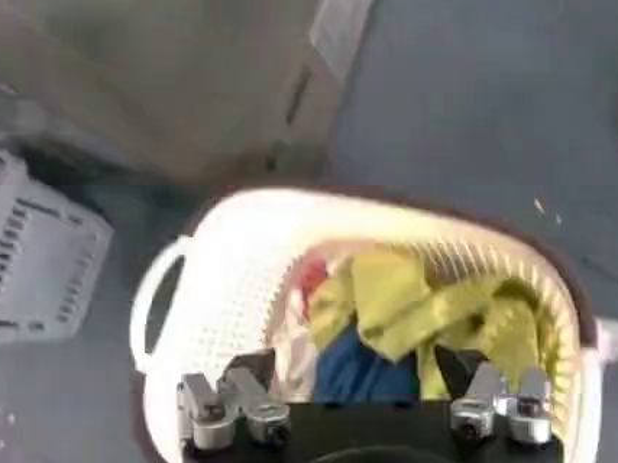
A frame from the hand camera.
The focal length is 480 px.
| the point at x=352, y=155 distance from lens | 857 millimeters |
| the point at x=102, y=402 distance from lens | 975 millimeters |
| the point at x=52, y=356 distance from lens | 1074 millimeters |
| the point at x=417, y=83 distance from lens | 835 millimeters |
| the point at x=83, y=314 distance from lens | 1055 millimeters |
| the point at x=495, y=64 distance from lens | 775 millimeters |
